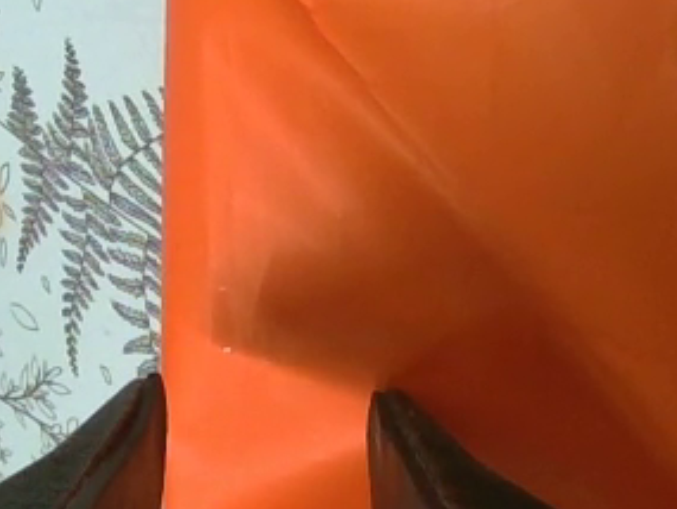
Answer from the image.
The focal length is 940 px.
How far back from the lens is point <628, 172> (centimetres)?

12.4 centimeters, roughly.

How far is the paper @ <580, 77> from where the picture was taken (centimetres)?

I'd estimate 12.4 centimeters.

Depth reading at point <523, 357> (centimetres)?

Close to 13.9 centimeters.

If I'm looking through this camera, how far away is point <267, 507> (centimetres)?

It's about 17.4 centimeters away.

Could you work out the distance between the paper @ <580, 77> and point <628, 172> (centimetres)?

I get 1.4 centimeters.

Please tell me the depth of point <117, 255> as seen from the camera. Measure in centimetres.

Roughly 19.7 centimeters from the viewpoint.

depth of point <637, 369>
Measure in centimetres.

Its depth is about 13.0 centimeters.

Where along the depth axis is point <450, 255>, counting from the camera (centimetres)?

The camera is 14.0 centimeters from point <450, 255>.

